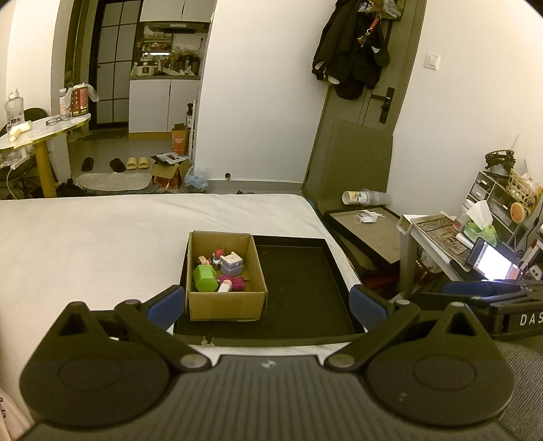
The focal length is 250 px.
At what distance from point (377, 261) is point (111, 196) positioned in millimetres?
993

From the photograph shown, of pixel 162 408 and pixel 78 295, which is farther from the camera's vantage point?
pixel 78 295

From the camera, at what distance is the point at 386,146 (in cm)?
113.8

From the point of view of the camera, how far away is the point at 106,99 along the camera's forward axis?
98.96 inches

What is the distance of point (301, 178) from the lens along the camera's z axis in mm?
2128

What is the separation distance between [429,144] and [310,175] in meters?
1.163

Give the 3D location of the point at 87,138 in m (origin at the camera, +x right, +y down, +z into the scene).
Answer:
(-2.222, -1.091, 2.424)

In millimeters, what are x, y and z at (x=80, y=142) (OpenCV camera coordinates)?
(-2232, -1007, 2313)

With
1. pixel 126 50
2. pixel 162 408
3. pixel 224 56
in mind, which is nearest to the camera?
pixel 162 408

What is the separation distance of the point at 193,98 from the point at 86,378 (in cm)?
295.9

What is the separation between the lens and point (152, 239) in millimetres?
698

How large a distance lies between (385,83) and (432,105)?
1.253 feet

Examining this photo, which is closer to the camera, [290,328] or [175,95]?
[290,328]

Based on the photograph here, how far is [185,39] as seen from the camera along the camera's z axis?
2.374m

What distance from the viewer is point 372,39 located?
39.63 inches

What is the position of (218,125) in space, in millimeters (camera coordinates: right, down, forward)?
(-338, -715, 1684)

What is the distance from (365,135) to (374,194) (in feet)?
0.938

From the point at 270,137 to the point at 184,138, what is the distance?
35.34 inches

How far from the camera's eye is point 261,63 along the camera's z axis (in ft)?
4.820

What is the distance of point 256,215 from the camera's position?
90.2 centimetres

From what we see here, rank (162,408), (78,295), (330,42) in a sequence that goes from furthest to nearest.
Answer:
(330,42)
(78,295)
(162,408)

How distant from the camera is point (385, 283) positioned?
93.2cm
